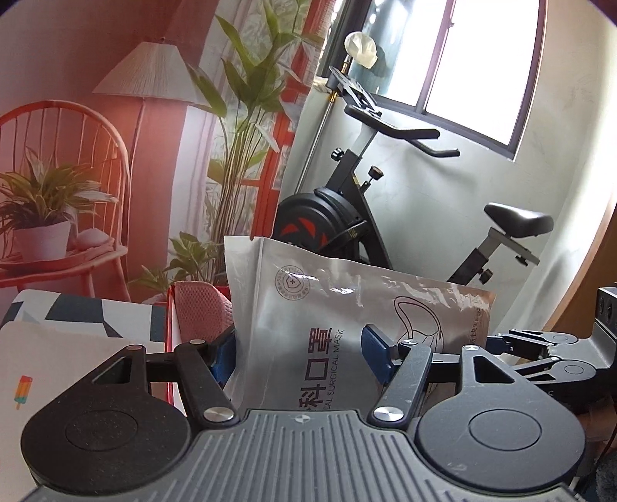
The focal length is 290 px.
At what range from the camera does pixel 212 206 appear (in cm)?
74.6

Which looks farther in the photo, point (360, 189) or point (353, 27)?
point (353, 27)

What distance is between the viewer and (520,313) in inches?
31.48

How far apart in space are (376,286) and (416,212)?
3.702ft

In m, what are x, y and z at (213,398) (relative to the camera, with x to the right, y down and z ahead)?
(-0.023, 0.035, 0.066)

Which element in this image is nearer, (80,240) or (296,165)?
(80,240)

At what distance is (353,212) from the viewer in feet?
3.478

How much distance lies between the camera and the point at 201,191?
695 millimetres

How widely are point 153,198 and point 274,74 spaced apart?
0.449m

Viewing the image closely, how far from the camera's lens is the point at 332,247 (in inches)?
43.48

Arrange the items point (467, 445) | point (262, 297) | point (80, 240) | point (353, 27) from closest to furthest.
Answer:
point (467, 445)
point (262, 297)
point (80, 240)
point (353, 27)

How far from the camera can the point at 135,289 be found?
0.679 metres

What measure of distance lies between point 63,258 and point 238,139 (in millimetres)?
524

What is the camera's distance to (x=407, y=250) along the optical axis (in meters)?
1.238

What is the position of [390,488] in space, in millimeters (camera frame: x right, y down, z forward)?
(15, 40, 37)

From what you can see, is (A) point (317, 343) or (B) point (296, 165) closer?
(A) point (317, 343)

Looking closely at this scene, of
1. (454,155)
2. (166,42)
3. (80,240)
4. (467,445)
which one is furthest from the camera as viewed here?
(454,155)

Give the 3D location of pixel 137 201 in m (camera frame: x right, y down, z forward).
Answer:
(-0.382, -0.137, 0.573)

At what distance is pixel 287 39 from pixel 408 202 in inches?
33.35

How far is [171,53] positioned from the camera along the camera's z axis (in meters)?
0.433

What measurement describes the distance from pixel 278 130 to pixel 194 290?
628 millimetres

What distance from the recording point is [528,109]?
2.720 feet

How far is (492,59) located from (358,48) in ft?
2.215
